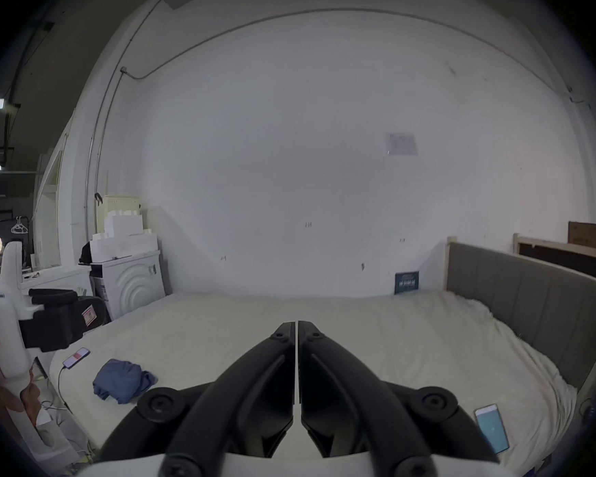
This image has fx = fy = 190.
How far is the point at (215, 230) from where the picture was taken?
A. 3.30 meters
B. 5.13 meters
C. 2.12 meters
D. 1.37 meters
D
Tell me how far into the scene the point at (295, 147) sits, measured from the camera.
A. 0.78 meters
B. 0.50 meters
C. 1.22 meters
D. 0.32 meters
C
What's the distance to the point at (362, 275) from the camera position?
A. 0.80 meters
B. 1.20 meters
B
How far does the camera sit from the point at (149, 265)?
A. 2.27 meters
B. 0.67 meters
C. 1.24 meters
C
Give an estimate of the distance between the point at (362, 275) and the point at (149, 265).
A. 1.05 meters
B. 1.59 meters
B
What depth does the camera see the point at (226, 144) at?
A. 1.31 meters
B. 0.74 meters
A
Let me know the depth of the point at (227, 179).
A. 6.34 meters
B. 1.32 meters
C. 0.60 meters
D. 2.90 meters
B
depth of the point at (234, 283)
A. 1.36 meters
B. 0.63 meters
A
